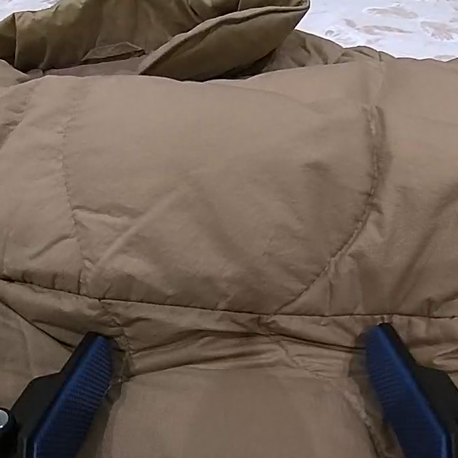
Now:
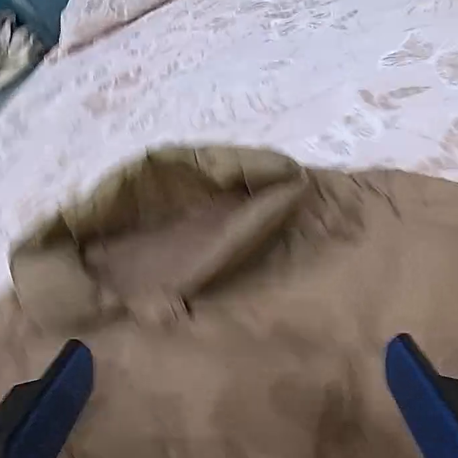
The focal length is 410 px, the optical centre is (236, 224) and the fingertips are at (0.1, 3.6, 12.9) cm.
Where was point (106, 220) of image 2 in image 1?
[61, 35]
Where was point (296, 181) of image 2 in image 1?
[295, 8]
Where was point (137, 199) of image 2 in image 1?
[101, 25]
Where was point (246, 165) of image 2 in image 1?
out of view
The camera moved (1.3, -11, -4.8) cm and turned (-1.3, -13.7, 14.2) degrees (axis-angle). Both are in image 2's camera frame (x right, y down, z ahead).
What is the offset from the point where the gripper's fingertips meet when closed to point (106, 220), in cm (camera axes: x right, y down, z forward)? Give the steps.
Same point in image 1: (61, 35)
Lens distortion: too large to triangulate
Depth by eye: about 31.9 cm
Right of the camera: about -10.5 cm
Down from the camera: about -0.4 cm
Offset = (right, down, depth) - fingertips = (-10.5, -0.4, 31.9) - (0.1, 3.6, 12.9) = (-10.6, -4.0, 19.0) cm
Between the fingers? no
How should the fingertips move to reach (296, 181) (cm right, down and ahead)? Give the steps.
Same point in image 1: (295, 8)
Lens distortion: too large to triangulate
Depth by eye: about 23.6 cm
Right of the camera = (x - centre x) * depth / focal length = (296 - 236) * 23.6 / 410 = 3.5 cm
Down from the camera = (y - centre y) * depth / focal length = (181 - 224) * 23.6 / 410 = -2.5 cm
Offset = (right, down, depth) - fingertips = (3.5, -2.5, 23.6) - (0.1, 3.6, 12.9) = (3.4, -6.1, 10.7) cm
Between the fingers? no
